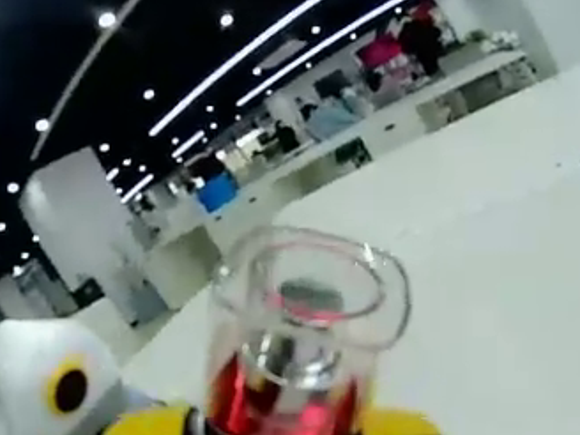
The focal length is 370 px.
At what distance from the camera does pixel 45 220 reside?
408.1cm

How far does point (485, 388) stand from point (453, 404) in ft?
0.065

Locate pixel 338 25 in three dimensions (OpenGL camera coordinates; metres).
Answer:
(0.734, 2.836, -4.907)

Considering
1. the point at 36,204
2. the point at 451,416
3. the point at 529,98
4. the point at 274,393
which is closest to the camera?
the point at 274,393

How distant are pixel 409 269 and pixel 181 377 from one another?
29.1 cm

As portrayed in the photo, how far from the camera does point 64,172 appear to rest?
169.20 inches

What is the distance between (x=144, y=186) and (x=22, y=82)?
8.180 ft

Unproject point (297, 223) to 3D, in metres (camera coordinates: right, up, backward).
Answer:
(0.018, -0.014, -0.821)

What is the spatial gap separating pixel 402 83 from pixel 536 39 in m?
2.225

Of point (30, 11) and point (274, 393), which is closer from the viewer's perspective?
point (274, 393)

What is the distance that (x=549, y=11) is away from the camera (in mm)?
1651

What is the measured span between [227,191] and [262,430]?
3245mm

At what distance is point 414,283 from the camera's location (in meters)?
0.313

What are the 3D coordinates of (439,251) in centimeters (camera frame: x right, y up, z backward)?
(14.6, -3.2, -33.9)

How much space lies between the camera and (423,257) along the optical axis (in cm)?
34.9

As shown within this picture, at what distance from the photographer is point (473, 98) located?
2.670 metres

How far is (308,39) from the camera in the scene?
4.979 m

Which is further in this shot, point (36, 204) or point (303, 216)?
point (36, 204)

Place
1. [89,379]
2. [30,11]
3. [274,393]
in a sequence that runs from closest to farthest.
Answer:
[274,393]
[89,379]
[30,11]

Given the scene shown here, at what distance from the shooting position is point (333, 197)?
0.863 m

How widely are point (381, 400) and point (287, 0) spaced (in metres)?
4.887

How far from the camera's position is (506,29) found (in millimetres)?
4076

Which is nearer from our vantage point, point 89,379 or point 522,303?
point 89,379
